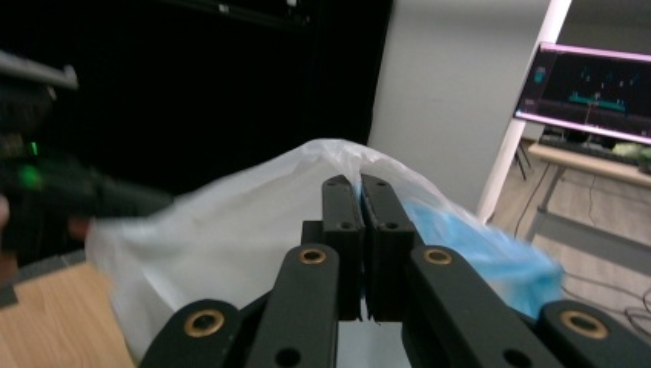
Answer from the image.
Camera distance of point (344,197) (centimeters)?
9.5 centimeters
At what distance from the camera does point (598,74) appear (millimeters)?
1429 millimeters
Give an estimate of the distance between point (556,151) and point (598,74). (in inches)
15.5 inches
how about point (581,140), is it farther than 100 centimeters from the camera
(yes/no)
Yes
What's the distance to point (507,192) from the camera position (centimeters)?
305.1 centimeters
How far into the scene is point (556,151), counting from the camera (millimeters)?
1395 millimeters
